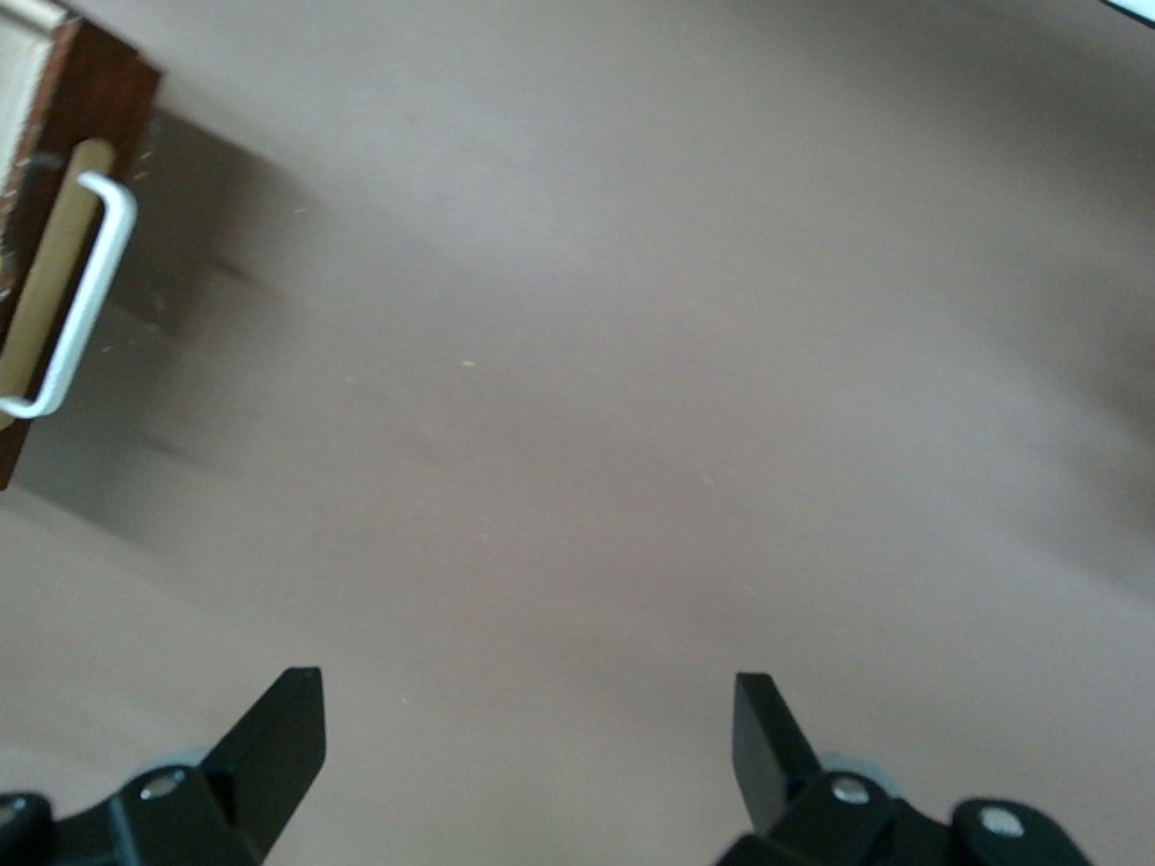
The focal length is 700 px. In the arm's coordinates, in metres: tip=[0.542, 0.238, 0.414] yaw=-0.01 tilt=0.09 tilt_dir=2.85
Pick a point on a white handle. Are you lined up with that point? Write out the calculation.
White handle: at (118, 224)
Spot straight below the gripper: (609, 461)
Error right in the image ≈ -0.291 m
Error up in the image ≈ 0.169 m
Image right, in the arm's axes = (cos(yaw), sin(yaw)) = (cos(-0.01), sin(-0.01)) = (1.000, -0.010)
Image up, in the arm's axes = (-sin(yaw), cos(yaw)) = (0.010, 1.000)
Move = error right · image right + error up · image up = -0.291 · (1.000, -0.010) + 0.169 · (0.010, 1.000) = (-0.289, 0.172) m
Target = tip + move = (0.542, 0.238) + (-0.289, 0.172) = (0.253, 0.410) m
Length of the move = √((-0.289)² + 0.172²) = 0.336 m
Lined up (within 0.02 m)? 0.336 ≥ 0.02, so no
